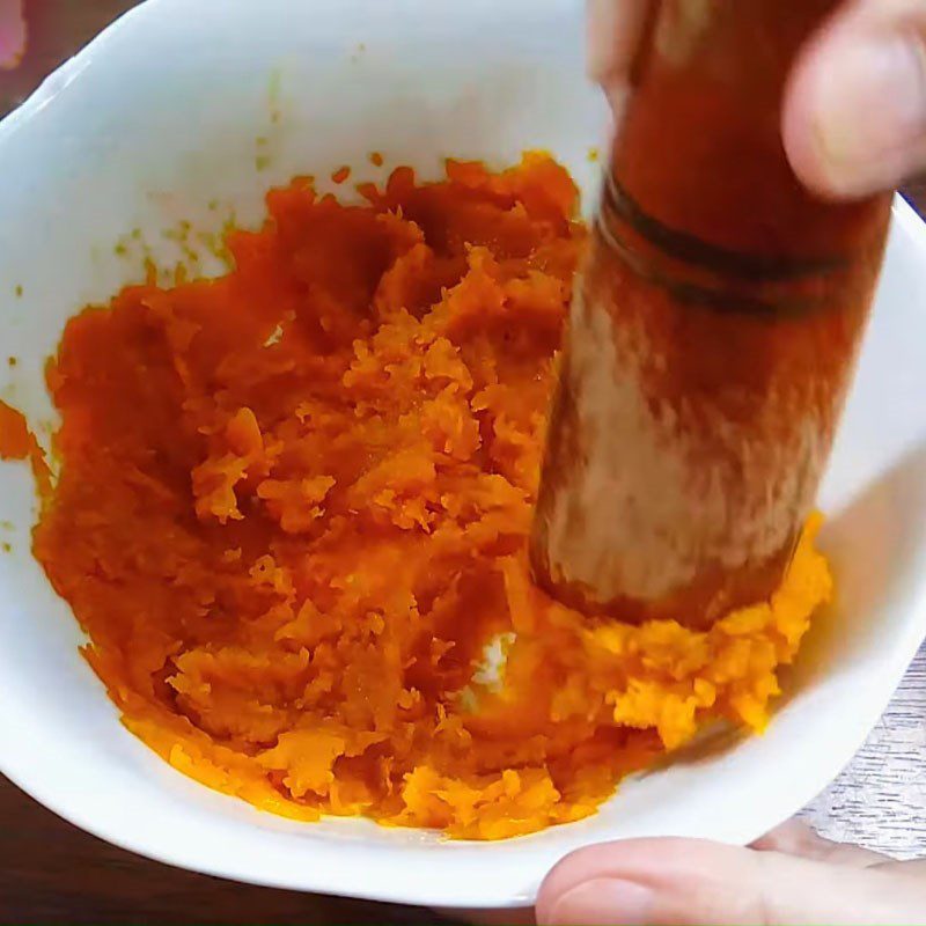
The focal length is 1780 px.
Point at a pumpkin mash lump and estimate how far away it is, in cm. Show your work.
Location: (366, 524)
Endpoints: (152, 281), (597, 802)
Size in pixels = √((597 - 152)² + (802 - 281)²) = 685 px
Real size ≈ 9.5 cm
Depth = focal length · real size / size in pixels = 1780 · 9.5 / 685 = 24.7 cm
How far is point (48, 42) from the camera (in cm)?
29.4
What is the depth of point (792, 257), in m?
0.179
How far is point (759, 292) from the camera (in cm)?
18.1
